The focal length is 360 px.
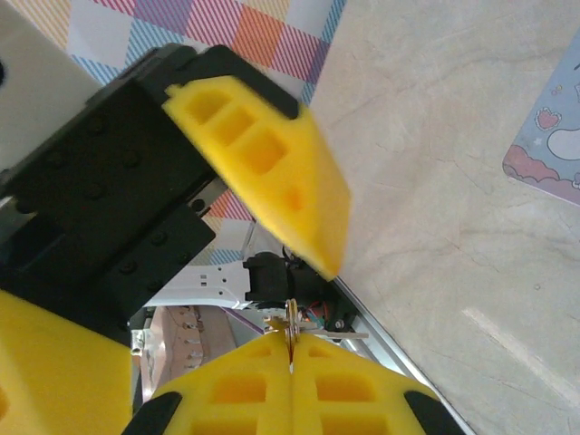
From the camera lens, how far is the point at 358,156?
1.887 ft

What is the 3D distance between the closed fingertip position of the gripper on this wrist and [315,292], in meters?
0.496

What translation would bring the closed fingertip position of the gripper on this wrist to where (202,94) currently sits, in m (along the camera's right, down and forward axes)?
(-0.024, -0.069, 0.005)

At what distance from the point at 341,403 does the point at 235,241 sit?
2.761 feet

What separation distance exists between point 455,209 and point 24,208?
41.4 centimetres

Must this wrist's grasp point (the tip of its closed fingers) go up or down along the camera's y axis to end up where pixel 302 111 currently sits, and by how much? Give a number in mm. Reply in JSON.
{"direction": "up", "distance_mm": 62}

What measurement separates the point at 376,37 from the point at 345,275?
1.268 ft

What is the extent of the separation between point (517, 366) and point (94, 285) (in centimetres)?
37.8

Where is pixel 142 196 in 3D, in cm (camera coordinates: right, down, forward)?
(-5.2, -0.8, 12.9)

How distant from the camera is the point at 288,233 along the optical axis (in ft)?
0.254

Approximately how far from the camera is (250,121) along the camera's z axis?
92 mm

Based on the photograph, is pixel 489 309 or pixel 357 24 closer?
pixel 489 309

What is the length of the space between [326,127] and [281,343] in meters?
0.617

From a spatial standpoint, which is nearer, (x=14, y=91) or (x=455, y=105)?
(x=14, y=91)

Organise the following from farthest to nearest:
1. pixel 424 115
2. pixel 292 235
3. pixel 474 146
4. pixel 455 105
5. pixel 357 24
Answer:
1. pixel 357 24
2. pixel 424 115
3. pixel 455 105
4. pixel 474 146
5. pixel 292 235

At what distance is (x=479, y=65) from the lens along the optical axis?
409 millimetres

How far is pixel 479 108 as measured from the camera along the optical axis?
403 mm

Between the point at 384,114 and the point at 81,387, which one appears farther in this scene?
the point at 384,114

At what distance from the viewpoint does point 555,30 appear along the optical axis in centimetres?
34.5

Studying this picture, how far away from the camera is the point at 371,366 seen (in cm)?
7.2

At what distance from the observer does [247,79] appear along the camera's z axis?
0.098m

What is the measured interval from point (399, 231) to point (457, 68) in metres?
0.216

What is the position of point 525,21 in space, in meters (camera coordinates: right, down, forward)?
(0.252, -0.208, 0.371)

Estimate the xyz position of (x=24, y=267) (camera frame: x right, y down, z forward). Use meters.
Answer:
(-0.087, 0.016, 0.117)

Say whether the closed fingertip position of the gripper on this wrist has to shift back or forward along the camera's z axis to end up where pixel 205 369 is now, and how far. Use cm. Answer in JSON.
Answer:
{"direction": "back", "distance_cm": 2.0}

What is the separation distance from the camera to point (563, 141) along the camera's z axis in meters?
0.263

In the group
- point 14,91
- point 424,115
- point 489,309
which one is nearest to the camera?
point 14,91
